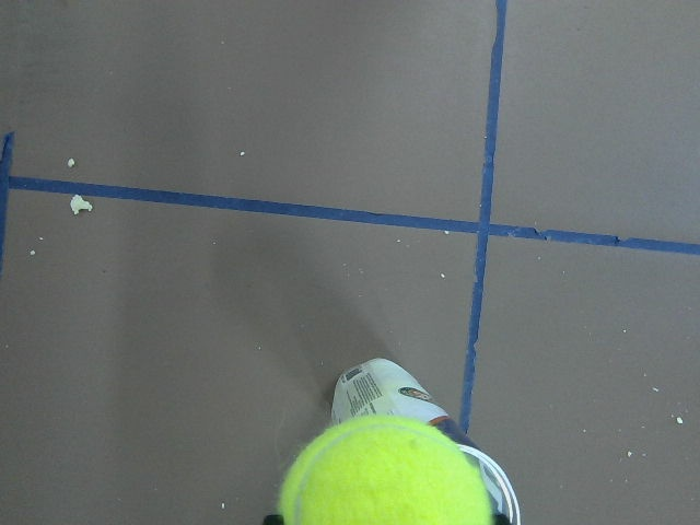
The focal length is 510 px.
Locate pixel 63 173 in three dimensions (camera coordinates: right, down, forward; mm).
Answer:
(-233, -74, 412)

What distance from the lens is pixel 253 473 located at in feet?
1.43

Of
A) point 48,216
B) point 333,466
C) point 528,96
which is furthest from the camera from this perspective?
point 528,96

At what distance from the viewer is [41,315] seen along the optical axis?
41.4 cm

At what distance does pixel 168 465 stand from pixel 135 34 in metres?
0.36

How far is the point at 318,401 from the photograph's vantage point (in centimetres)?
43.8

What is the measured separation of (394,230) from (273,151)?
0.401 ft

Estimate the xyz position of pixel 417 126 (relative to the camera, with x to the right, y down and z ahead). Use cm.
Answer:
(5.8, -12.0, 43.9)

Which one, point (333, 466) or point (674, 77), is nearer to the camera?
point (333, 466)

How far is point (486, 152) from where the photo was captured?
1.461 ft

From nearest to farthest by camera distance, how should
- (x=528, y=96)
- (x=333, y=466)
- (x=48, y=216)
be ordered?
1. (x=333, y=466)
2. (x=48, y=216)
3. (x=528, y=96)

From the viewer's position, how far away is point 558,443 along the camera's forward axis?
1.512 feet

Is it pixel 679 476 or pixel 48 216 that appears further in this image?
pixel 679 476

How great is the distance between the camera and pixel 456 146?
0.44 m

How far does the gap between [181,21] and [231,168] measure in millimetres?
127

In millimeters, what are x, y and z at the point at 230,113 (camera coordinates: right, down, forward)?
(-100, -126, 423)

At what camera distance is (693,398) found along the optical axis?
0.47 m

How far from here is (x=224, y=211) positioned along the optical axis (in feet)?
1.40

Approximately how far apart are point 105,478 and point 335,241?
10.87 inches

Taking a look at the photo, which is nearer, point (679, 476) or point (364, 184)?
point (364, 184)

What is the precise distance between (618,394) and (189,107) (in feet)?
1.50

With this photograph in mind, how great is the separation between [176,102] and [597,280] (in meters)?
0.40

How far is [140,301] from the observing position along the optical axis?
421 mm
